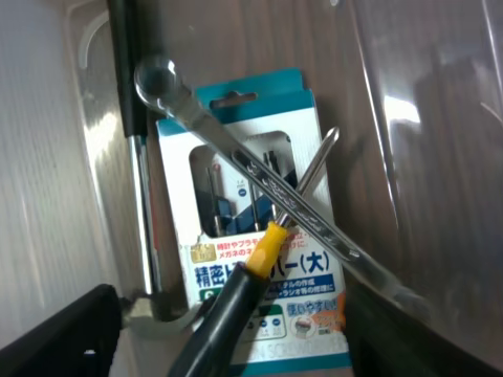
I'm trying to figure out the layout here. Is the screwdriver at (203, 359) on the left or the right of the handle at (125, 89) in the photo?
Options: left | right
right
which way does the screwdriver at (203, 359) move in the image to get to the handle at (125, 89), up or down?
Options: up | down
up
